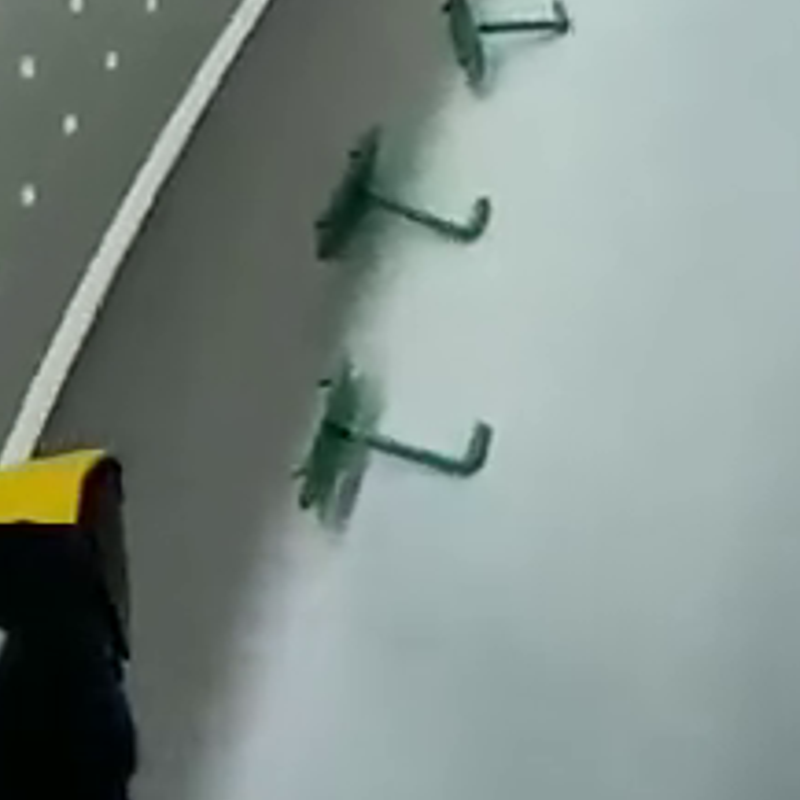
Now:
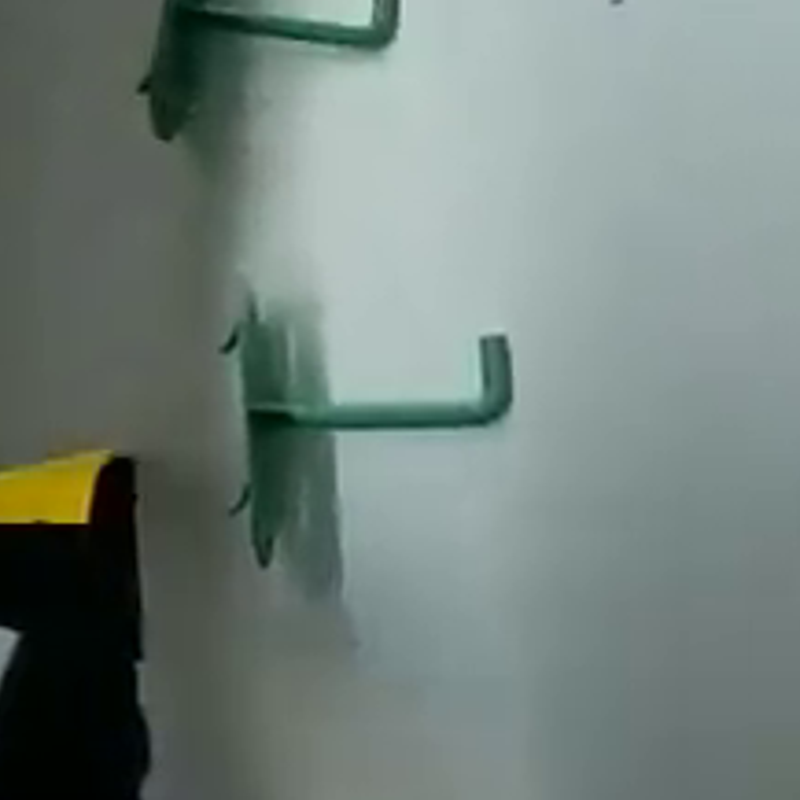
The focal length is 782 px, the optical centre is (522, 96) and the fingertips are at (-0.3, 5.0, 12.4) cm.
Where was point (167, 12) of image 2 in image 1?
[345, 185]
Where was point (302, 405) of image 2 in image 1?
[359, 427]
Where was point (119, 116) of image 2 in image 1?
[295, 246]
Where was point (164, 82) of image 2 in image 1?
[333, 226]
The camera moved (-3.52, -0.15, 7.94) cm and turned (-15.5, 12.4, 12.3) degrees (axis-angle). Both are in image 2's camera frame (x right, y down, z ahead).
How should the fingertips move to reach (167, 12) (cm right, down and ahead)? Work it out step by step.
Match in image 1: (345, 185)
Lens distortion: too large to triangulate
Depth ≈ 13.4 cm
Right of the camera ≈ -6.6 cm
Down from the camera ≈ -1.6 cm
Offset = (right, down, depth) - fingertips = (-6.6, -1.6, 13.4) - (-0.3, 5.0, 12.4) = (-6.3, -6.6, 1.0) cm
If I closed now, would that point be between the fingertips? no
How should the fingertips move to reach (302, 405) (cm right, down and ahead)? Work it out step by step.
Match in image 1: (359, 427)
Lens distortion: too large to triangulate
Depth ≈ 11.9 cm
Right of the camera ≈ -3.6 cm
Down from the camera ≈ 5.1 cm
Offset = (right, down, depth) - fingertips = (-3.6, 5.1, 11.9) - (-0.3, 5.0, 12.4) = (-3.3, 0.1, -0.5) cm
If I closed now, would that point be between the fingertips? maybe
